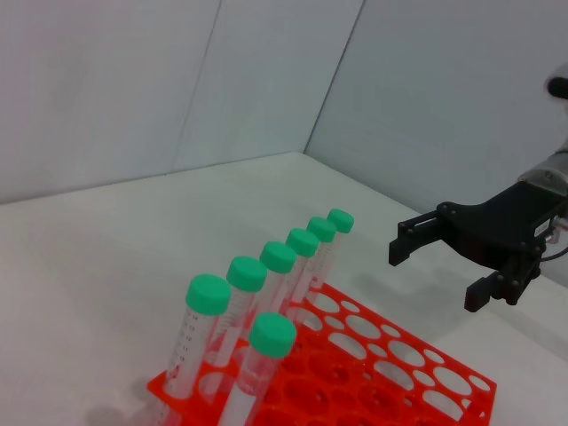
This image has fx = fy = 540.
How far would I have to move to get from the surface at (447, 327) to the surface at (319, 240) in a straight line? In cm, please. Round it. Approx. 27 cm
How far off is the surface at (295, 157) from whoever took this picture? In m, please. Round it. Approx. 0.96 m
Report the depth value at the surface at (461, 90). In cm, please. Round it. Approx. 88 cm
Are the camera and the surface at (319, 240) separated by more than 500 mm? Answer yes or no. No
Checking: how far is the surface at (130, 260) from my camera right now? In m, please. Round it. Approx. 0.47 m
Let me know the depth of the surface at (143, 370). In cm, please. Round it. Approx. 36 cm
